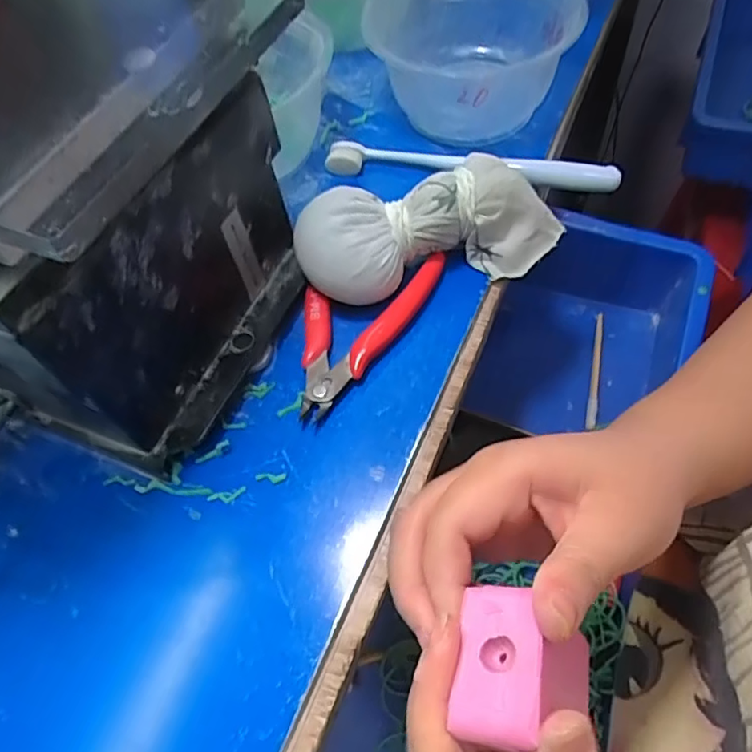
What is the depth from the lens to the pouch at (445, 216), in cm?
31.3
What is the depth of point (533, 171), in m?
0.351
